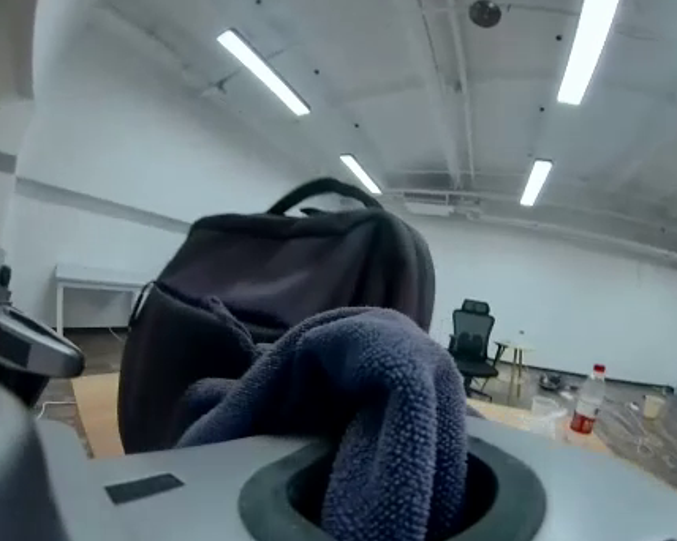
How much distance separates the camera from the surface at (608, 374) (m)? Answer: Approximately 2.38 metres
How far does the surface at (242, 132) lie from the point of view of this shot (m)? Answer: Approximately 3.52 metres
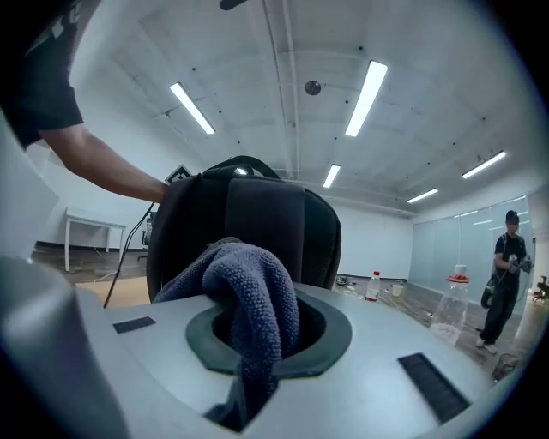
How much distance separates the camera from the surface at (196, 146) (m)? Answer: Approximately 3.36 metres
How far does the surface at (215, 112) lie from the point of view of this shot (m)? Answer: Approximately 2.32 metres
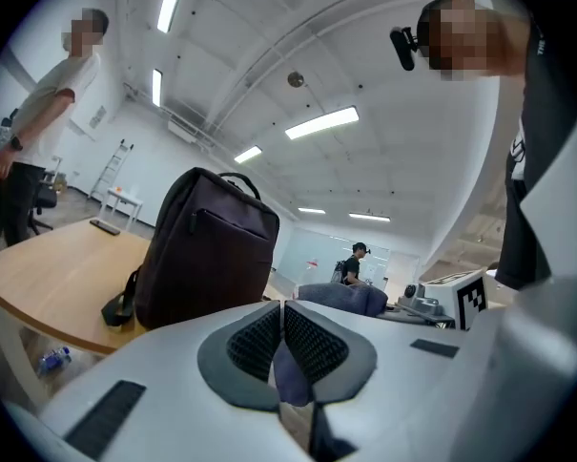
How much distance separates the camera from the surface at (217, 147) (m)? Answer: Approximately 3.91 metres
How far does the surface at (311, 266) lie from the point of view of this shot (m)? Answer: Approximately 0.76 metres
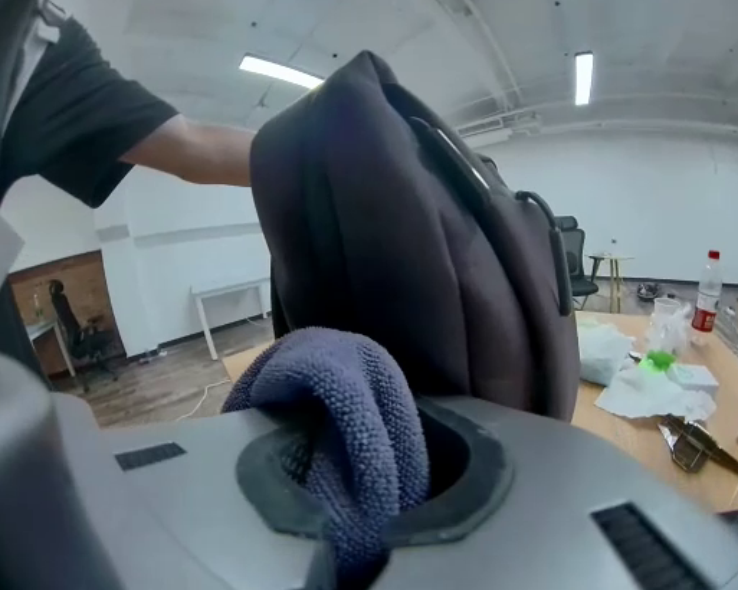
How much distance separates the camera from the surface at (249, 223) (m)? Answer: Approximately 3.01 metres
How far does the surface at (274, 112) lie from the point of view of this shot (m)? Answer: Approximately 2.64 metres
